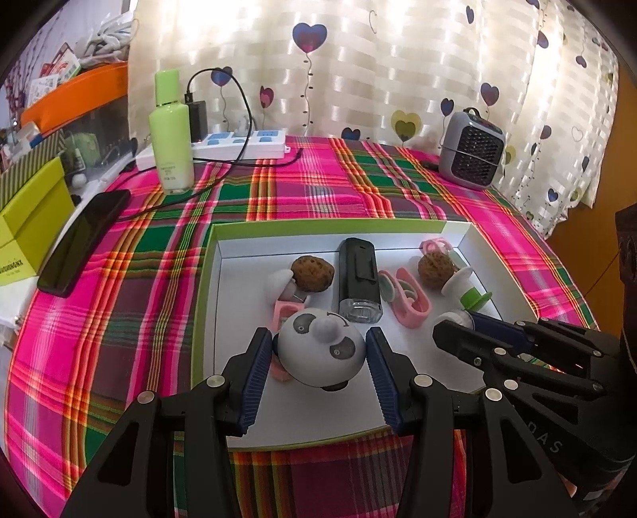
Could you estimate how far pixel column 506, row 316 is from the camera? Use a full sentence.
From where the picture was taken, pixel column 506, row 316 is about 17.1 centimetres away.
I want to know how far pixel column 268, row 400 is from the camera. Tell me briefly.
Pixel column 268, row 400 sits 12.5 centimetres from the camera.
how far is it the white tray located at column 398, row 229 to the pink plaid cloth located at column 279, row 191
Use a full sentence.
The distance from the white tray located at column 398, row 229 to the pink plaid cloth located at column 279, row 191 is 14.1 centimetres.
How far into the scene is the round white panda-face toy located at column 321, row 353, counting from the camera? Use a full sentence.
The round white panda-face toy located at column 321, row 353 is at a depth of 10.8 centimetres.
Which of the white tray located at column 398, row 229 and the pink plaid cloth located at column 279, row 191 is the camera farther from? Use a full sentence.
Of the pair the white tray located at column 398, row 229 and the pink plaid cloth located at column 279, row 191, the one farther out is the pink plaid cloth.
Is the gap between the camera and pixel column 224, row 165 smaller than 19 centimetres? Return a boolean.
false
